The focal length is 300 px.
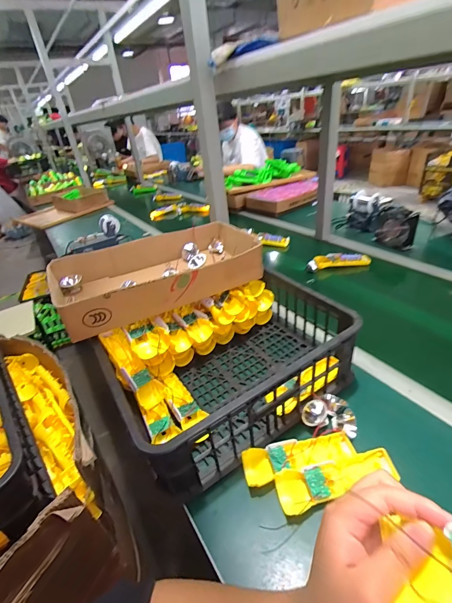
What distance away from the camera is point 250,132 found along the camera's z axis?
193.9 centimetres

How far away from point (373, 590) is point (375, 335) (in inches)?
29.25

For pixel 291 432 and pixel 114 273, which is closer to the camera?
pixel 291 432

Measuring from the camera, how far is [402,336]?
80.2 cm

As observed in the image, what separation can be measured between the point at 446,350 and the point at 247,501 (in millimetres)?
620

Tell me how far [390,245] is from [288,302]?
566 millimetres

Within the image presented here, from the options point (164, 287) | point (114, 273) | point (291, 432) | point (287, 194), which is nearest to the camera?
point (291, 432)

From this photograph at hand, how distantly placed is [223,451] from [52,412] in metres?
0.373

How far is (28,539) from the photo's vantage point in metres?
0.372

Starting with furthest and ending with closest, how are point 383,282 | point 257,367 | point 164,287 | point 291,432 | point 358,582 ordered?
point 383,282
point 257,367
point 164,287
point 291,432
point 358,582

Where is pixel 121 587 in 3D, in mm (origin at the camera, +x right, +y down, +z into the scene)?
(-110, 302, 320)

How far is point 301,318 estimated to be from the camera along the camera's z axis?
2.138ft

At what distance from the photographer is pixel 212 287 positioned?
62.2 cm

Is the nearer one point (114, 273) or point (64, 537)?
point (64, 537)

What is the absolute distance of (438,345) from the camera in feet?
2.460

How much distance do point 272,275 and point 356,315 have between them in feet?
0.710

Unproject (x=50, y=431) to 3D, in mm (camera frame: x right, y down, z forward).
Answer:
(-344, 254, 593)

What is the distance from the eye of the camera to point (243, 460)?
456mm

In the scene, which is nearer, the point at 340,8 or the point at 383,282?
the point at 340,8

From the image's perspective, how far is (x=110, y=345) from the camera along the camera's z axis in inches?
21.78

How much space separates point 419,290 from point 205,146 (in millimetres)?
842

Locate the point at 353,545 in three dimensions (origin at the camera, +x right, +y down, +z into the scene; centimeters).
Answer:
(8.6, 16.3, 20.3)

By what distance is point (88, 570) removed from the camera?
48.3cm
